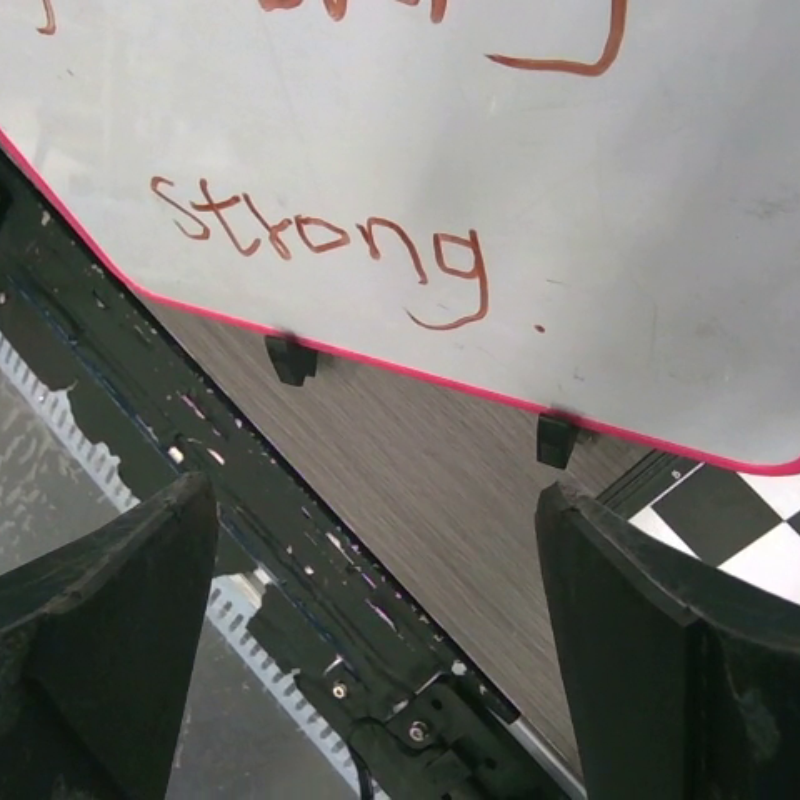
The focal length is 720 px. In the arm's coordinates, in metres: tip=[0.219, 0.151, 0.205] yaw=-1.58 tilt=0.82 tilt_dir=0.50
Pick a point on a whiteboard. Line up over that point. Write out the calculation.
Whiteboard: at (582, 207)
Going straight down, the gripper lands at: (558, 395)
Offset right in the image ≈ 0.022 m
Offset up in the image ≈ 0.063 m
Image right, in the arm's axes = (cos(yaw), sin(yaw)) = (cos(-1.58), sin(-1.58)) = (-0.009, -1.000)
Image up, in the arm's axes = (-sin(yaw), cos(yaw)) = (1.000, -0.009)
Move = offset right · image right + offset up · image up = 0.022 · (-0.009, -1.000) + 0.063 · (1.000, -0.009) = (0.063, -0.023) m
Target = tip + move = (0.219, 0.151) + (0.063, -0.023) = (0.282, 0.128) m
Length of the move = √(0.063² + (-0.023)²) = 0.067 m
Already lined up (within 0.02 m)? 0.067 ≥ 0.02, so no
